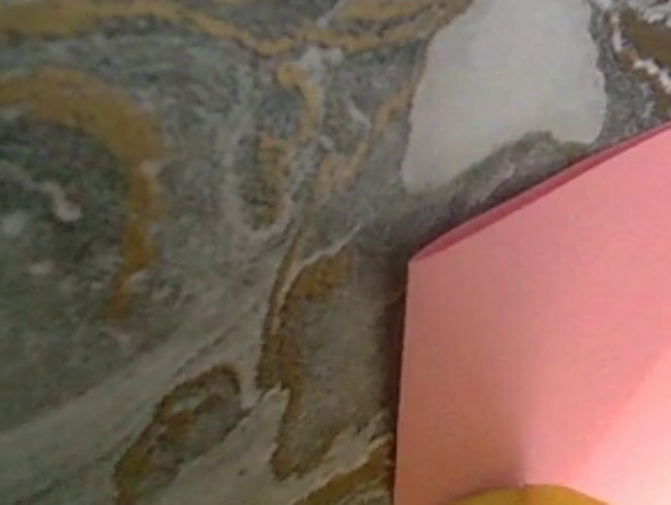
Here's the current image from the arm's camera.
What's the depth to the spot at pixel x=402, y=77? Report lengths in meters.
0.059
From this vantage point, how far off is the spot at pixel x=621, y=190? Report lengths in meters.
0.077
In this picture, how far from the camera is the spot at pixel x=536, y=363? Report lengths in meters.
0.080
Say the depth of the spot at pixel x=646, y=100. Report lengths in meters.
0.077
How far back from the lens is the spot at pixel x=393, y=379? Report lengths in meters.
0.073
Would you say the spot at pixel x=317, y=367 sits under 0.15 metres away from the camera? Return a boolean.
True
